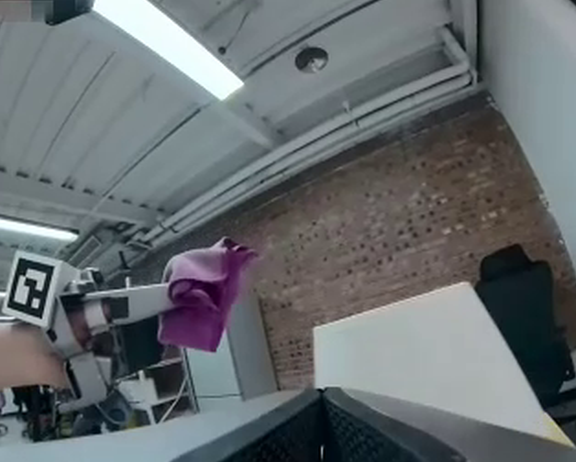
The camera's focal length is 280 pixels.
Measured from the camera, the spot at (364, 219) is 226 centimeters away.
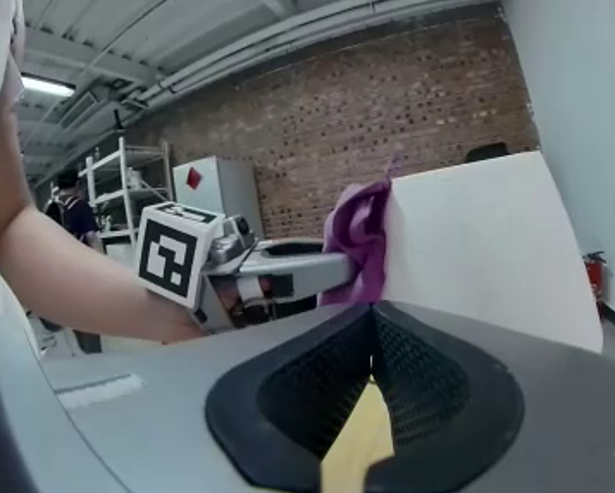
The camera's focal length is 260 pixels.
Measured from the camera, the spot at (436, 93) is 167 centimeters away.
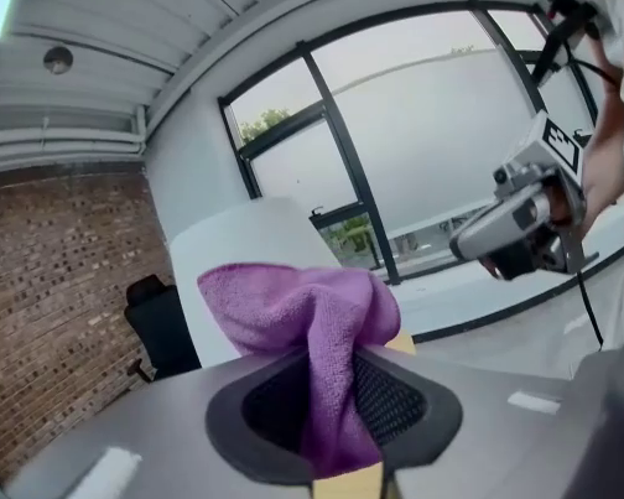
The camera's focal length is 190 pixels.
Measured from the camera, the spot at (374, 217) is 132 centimeters away.
